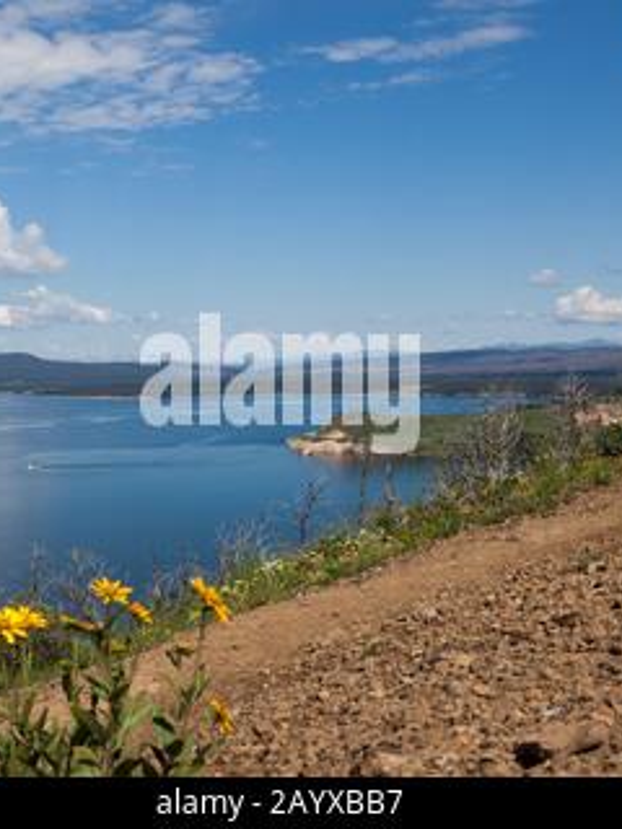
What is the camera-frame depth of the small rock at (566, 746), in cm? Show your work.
Opposite edges: (513, 756), (607, 728)
Real size across the view ≈ 37.8 cm
Apparent size = √((607 − 513)² + (756 − 728)²) = 98 px
Focal length ≈ 1130 px
Distance = focal length × real size ÷ apparent size = 1130 × 37.8 ÷ 98 = 435.9 cm
